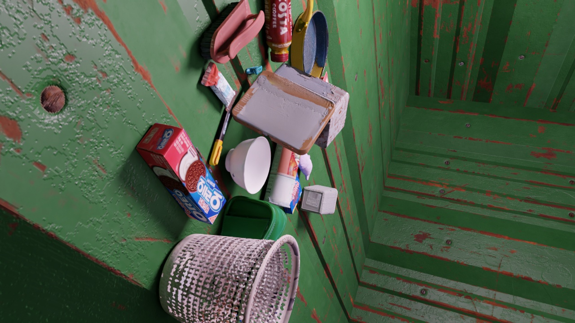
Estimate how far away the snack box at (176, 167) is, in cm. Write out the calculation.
Opposite edges: (149, 128), (217, 216)
Real size parallel to the image plane ≈ 18.3 cm
Size in the image = √((217 − 149)² + (216 − 128)²) = 111 px
Focal length ≈ 410 px
Distance from the camera = focal length × real size / size in the image = 410 × 18.3 / 111 = 67.6 cm
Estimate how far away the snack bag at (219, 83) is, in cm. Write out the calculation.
Opposite edges: (204, 70), (234, 101)
Real size parallel to the image plane ≈ 7.9 cm
Size in the image = √((234 − 204)² + (101 − 70)²) = 43 px
Distance from the camera = focal length × real size / size in the image = 410 × 7.9 / 43 = 75.3 cm
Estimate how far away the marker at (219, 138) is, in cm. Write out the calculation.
Opposite edges: (227, 109), (212, 166)
Real size parallel to the image plane ≈ 11.3 cm
Size in the image = √((227 − 212)² + (166 − 109)²) = 59 px
Distance from the camera = focal length × real size / size in the image = 410 × 11.3 / 59 = 78.5 cm
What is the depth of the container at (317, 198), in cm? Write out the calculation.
Opposite edges: (301, 199), (337, 199)
Real size parallel to the image plane ≈ 11.7 cm
Size in the image = 337 − 301 = 36 px
Distance from the camera = focal length × real size / size in the image = 410 × 11.7 / 36 = 133.2 cm
